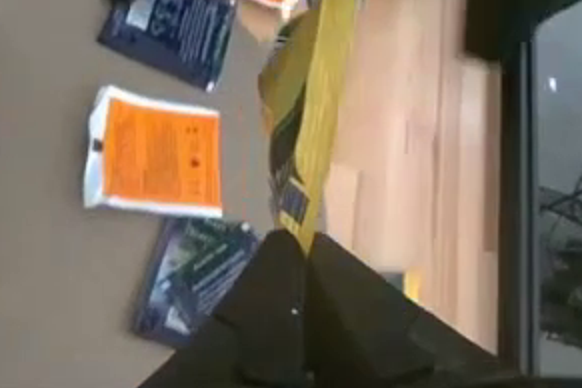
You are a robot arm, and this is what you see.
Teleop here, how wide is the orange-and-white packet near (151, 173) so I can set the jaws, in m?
0.075 m.
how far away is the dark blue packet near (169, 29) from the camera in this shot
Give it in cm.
38.4 cm.
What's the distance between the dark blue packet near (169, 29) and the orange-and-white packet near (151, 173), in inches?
3.5 in.
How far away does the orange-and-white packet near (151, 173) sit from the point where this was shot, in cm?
35.6 cm.
